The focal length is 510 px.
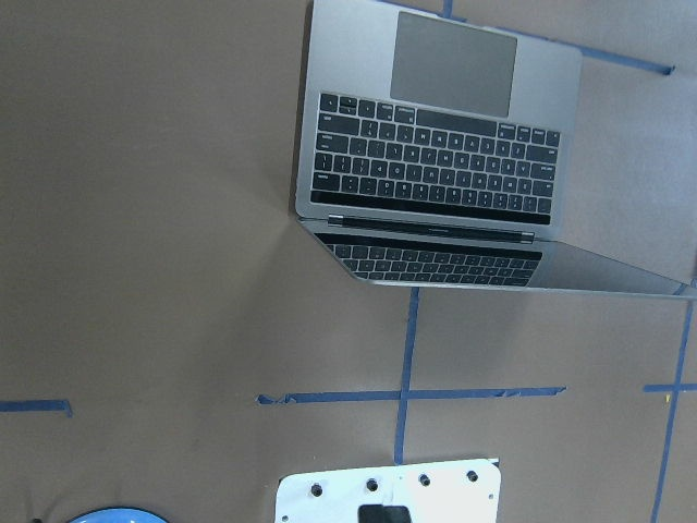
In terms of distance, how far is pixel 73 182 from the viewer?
1.416 ft

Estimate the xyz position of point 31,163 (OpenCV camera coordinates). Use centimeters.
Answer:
(-26.5, -8.4, 42.0)

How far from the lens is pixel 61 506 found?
45.9cm

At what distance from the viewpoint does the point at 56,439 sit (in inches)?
17.76

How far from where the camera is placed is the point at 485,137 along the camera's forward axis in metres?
0.53

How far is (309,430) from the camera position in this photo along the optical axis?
1.716 ft

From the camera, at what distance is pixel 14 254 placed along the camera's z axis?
1.393 feet

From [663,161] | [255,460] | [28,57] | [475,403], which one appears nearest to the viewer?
[28,57]

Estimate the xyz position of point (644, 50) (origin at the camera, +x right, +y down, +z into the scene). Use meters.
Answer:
(0.346, -0.251, 0.591)

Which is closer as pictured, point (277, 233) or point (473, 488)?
point (277, 233)

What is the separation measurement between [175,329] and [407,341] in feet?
0.78

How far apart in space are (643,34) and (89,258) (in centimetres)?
64.4

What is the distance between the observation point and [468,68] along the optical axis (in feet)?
1.70

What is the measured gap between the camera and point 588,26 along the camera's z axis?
0.56 metres

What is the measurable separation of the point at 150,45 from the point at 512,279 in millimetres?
358

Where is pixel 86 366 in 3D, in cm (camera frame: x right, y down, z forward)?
(-23.4, 9.1, 45.2)

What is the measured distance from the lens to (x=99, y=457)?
1.522ft

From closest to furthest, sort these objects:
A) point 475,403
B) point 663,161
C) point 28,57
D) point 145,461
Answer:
point 28,57 < point 145,461 < point 475,403 < point 663,161

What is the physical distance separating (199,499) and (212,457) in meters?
0.04

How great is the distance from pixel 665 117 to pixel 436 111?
313 mm

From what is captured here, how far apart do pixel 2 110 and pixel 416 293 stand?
409mm

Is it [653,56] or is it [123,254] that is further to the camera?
[653,56]
